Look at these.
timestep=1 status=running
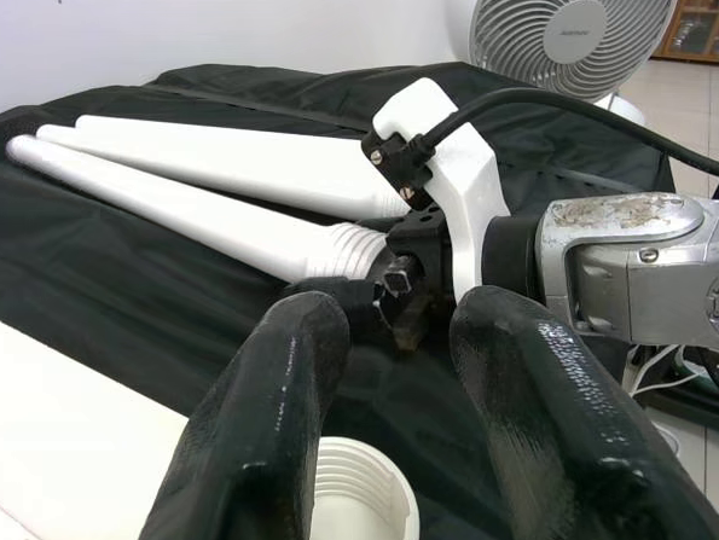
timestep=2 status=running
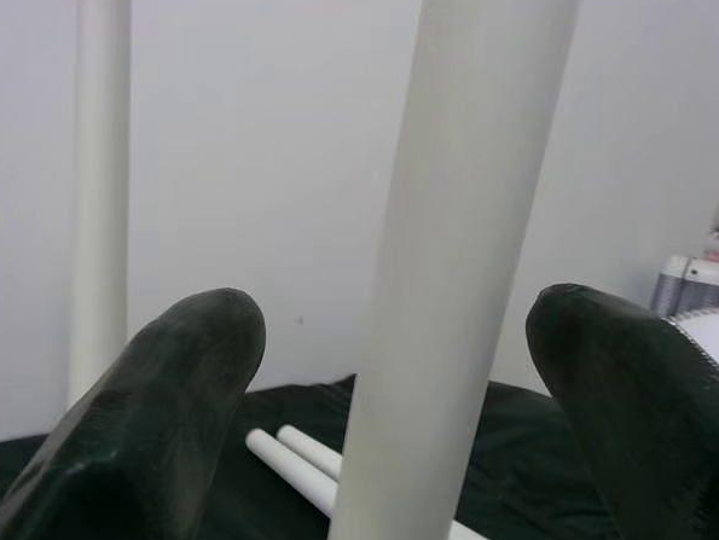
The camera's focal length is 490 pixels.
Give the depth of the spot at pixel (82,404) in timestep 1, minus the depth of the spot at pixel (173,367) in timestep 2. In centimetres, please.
15.4
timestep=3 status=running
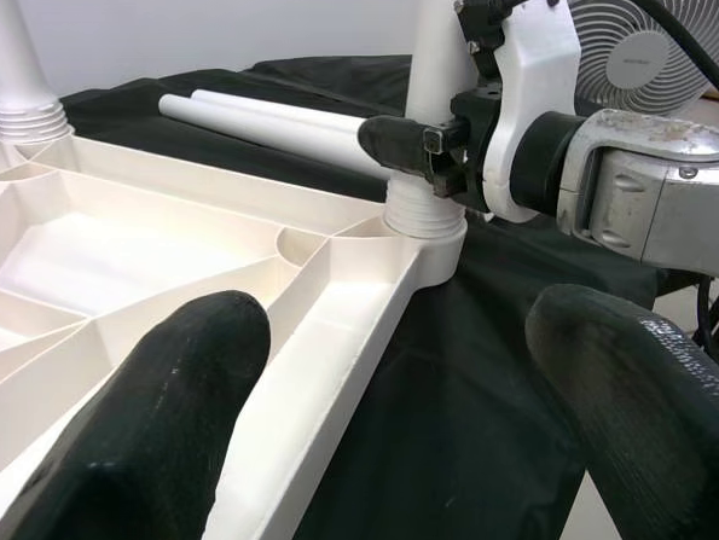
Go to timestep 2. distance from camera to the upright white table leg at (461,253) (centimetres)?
9.8
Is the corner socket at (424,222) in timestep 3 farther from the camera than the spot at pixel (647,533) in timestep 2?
yes
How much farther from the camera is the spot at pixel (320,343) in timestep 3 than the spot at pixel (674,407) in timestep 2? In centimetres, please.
20.5
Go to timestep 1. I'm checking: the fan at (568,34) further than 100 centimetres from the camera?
no
